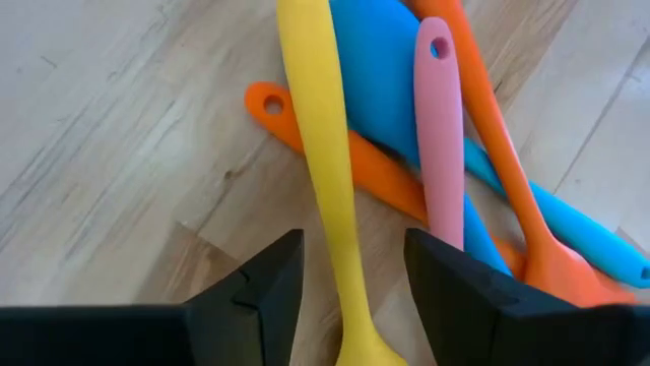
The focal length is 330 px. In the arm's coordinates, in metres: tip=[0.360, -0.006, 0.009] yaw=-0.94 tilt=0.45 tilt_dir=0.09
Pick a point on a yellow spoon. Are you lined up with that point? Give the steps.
Yellow spoon: at (308, 41)
Spot straight below the gripper: (352, 241)
Offset right in the picture: about -0.018 m
Offset up in the picture: about 0.063 m
Picture right, in the arm's axes = (cos(yaw), sin(yaw)) = (cos(-0.94), sin(-0.94)) = (0.590, -0.808)
Picture up, in the arm's axes = (-sin(yaw), cos(yaw)) = (0.808, 0.590)
Move = offset right * picture right + offset up * picture up = -0.018 * (0.590, -0.808) + 0.063 * (0.808, 0.590) = (0.040, 0.052) m
Goal = tip + move = (0.360, -0.006) + (0.040, 0.052) = (0.400, 0.046) m
Length of the move = sqrt(0.040^2 + 0.052^2) = 0.066 m
Lined up (within 0.02 m)? 0.066 >= 0.02, so no
